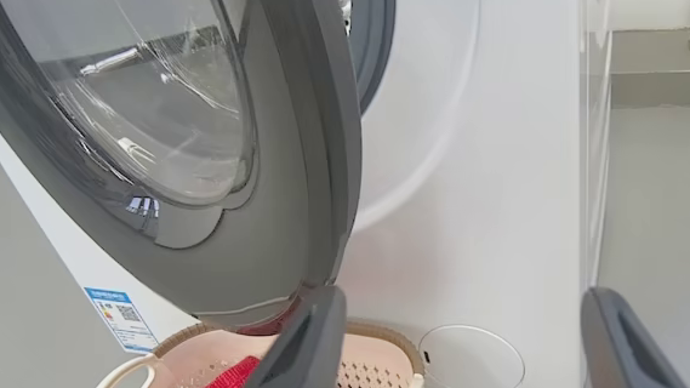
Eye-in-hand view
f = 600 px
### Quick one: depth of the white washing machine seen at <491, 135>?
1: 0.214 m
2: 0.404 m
2

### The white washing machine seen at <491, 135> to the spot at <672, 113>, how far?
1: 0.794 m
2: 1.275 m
1

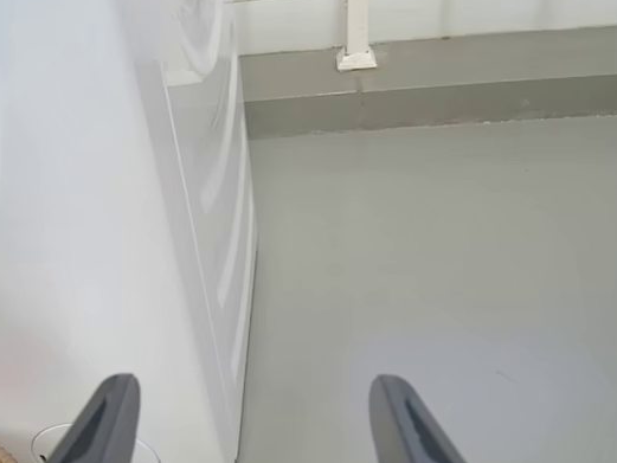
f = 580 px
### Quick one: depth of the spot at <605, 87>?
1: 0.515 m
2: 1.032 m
2

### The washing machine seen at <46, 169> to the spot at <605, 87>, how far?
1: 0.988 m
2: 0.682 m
1

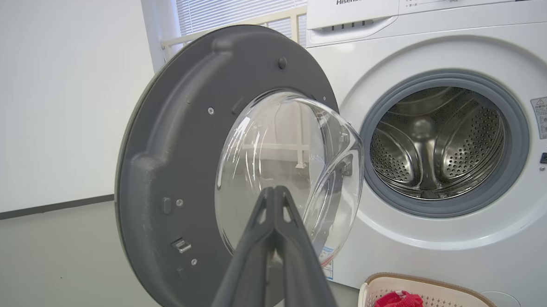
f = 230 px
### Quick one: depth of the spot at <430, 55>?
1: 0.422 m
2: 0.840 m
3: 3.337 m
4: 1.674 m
1

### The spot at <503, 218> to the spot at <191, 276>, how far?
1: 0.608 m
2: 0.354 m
1

